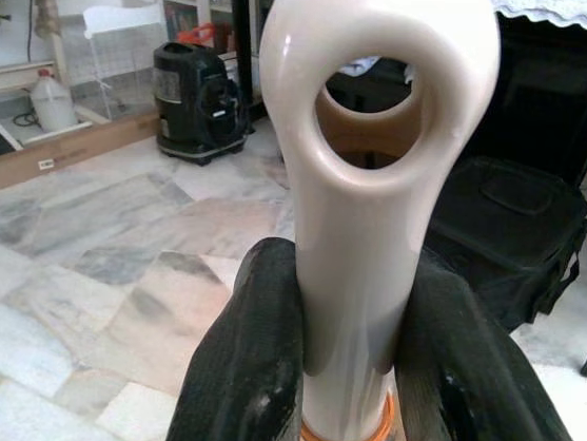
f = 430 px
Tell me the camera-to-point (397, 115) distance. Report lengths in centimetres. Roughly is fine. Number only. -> 7
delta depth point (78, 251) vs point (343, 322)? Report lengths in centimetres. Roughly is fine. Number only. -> 115
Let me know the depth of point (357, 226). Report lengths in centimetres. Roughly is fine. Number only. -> 6
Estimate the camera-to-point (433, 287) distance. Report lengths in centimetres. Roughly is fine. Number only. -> 8
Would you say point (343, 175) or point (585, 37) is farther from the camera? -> point (585, 37)
